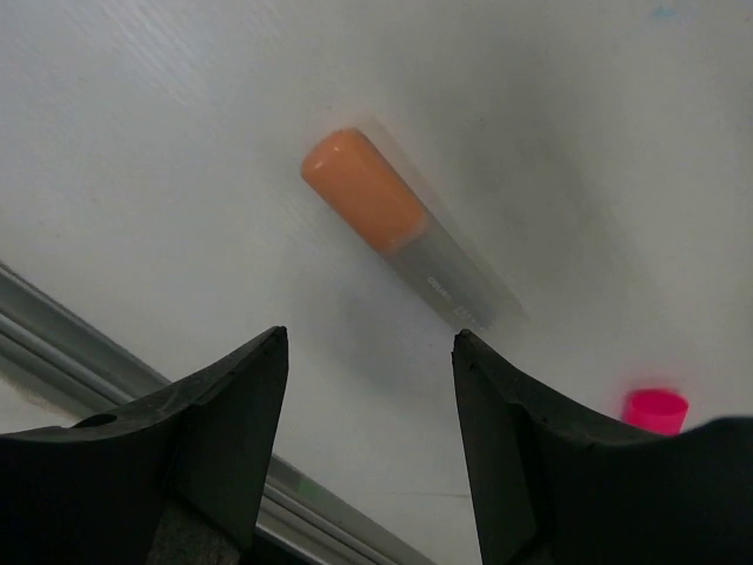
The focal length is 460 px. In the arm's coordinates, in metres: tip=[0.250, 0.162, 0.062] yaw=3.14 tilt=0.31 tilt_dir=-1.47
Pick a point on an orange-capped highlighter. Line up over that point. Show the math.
Orange-capped highlighter: pixel (394, 236)
Spot straight below the gripper: (377, 263)
Error right in the picture ≈ 0.007 m
Error up in the picture ≈ 0.021 m
Picture right, in the arm's axes = (cos(yaw), sin(yaw)) = (cos(3.14), sin(3.14)) = (-1.000, 0.002)
Picture up, in the arm's axes = (-sin(yaw), cos(yaw)) = (-0.002, -1.000)
Move = error right · picture right + error up · picture up = 0.007 · (-1.000, 0.002) + 0.021 · (-0.002, -1.000) = (-0.007, -0.021) m
Target = tip + move = (0.250, 0.162) + (-0.007, -0.021) = (0.243, 0.141) m
Length of the move = √((-0.007)² + (-0.021)²) = 0.022 m
Lined up already (within 0.02 m)? 0.022 ≥ 0.02, so no
